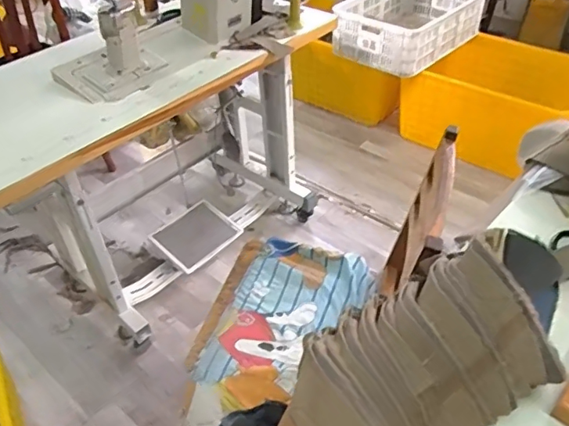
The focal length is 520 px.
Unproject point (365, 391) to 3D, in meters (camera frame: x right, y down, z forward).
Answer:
(0.077, 0.171, 0.504)

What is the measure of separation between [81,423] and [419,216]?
3.974 feet

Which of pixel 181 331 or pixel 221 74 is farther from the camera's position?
pixel 181 331

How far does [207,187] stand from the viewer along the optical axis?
8.536 feet

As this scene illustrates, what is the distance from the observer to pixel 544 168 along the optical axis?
0.967 m

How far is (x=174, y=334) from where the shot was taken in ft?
5.981

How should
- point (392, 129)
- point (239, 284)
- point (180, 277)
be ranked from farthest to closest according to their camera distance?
point (392, 129), point (180, 277), point (239, 284)

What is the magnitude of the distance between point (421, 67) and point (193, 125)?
1.046m

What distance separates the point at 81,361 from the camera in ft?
5.613

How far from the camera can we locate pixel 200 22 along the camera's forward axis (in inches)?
59.23

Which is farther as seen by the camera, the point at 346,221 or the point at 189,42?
the point at 346,221

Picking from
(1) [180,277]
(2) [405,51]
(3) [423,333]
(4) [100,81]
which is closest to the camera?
(3) [423,333]

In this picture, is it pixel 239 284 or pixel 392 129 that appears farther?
pixel 392 129

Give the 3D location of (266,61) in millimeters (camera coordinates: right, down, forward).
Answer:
(-55, -452, 1543)

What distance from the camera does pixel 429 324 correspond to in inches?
21.89

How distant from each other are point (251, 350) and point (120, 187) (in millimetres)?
1090

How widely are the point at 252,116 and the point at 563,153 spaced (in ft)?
5.815

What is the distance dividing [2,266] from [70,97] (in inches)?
43.44

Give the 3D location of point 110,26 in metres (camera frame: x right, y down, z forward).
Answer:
(-0.442, -0.473, 1.303)

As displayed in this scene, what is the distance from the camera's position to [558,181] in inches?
37.24

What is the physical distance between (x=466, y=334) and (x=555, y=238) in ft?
1.384

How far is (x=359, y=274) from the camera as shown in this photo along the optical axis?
1.180m

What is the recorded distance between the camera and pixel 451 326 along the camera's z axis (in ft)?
1.816
